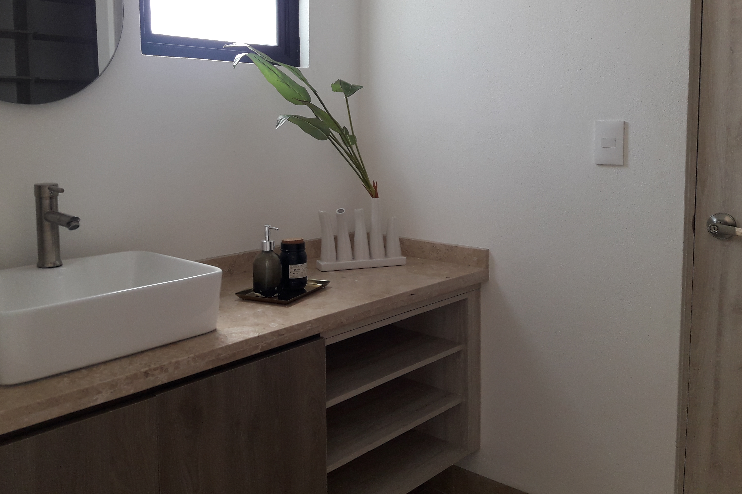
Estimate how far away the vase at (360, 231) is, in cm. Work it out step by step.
Endpoints: (359, 208), (362, 260)
Physical span ~ 16.4 cm
Apparent span = sqrt((362 - 359)**2 + (260 - 208)**2) = 52 px
Focal length ~ 670 px
Depth = focal length * physical span / apparent span = 670 * 16.4 / 52 = 211.3 cm
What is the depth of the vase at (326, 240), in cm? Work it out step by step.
Endpoints: (325, 211), (328, 262)
Physical span ~ 16.1 cm
Apparent span = sqrt((328 - 325)**2 + (262 - 211)**2) = 51 px
Depth = focal length * physical span / apparent span = 670 * 16.1 / 51 = 211.5 cm
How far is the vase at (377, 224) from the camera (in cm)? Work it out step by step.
Endpoints: (373, 198), (378, 258)
Physical span ~ 19.5 cm
Apparent span = sqrt((378 - 373)**2 + (258 - 198)**2) = 60 px
Depth = focal length * physical span / apparent span = 670 * 19.5 / 60 = 217.8 cm
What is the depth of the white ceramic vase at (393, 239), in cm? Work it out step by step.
Endpoints: (393, 216), (393, 257)
Physical span ~ 13.4 cm
Apparent span = 257 - 216 = 41 px
Depth = focal length * physical span / apparent span = 670 * 13.4 / 41 = 219.0 cm
